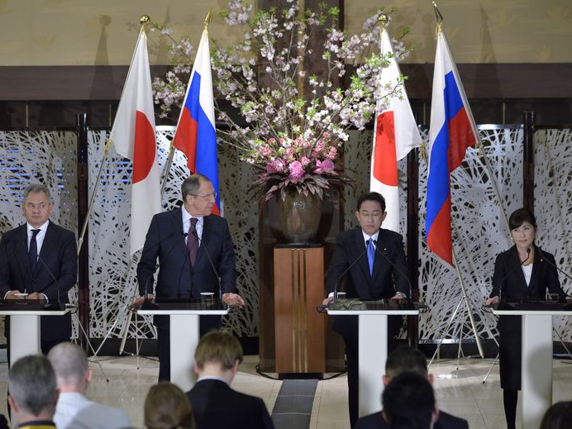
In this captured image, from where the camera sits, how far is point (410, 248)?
15.1 m

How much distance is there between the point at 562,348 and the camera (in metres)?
15.7

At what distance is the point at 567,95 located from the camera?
1582cm

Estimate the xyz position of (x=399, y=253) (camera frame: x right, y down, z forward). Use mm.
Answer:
(636, 217, 10548)

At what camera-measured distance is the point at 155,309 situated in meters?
8.72

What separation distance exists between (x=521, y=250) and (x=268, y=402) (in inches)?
104

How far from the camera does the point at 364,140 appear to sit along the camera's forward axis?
50.8 feet

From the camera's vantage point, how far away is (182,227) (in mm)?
10358

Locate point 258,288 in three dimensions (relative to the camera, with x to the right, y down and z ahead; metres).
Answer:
(-0.23, 0.63, 16.00)

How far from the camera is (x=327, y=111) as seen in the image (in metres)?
13.5

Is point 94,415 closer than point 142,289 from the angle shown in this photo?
Yes

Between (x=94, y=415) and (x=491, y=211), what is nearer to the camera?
(x=94, y=415)

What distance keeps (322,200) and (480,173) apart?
1.56 metres

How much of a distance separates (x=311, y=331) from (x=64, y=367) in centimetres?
752

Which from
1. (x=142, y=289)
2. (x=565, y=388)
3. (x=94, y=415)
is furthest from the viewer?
(x=565, y=388)

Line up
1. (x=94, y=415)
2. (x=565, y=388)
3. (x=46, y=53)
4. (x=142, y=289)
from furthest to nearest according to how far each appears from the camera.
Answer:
(x=46, y=53) > (x=565, y=388) > (x=142, y=289) > (x=94, y=415)

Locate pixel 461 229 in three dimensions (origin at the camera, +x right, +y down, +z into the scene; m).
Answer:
(1.44, 0.12, 15.45)

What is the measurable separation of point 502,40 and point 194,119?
3157 millimetres

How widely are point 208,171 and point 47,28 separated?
9.34 feet

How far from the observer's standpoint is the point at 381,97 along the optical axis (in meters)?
13.8

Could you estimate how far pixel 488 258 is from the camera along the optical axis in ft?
50.5

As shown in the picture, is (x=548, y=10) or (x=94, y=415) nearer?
(x=94, y=415)

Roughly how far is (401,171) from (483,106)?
44.9 inches
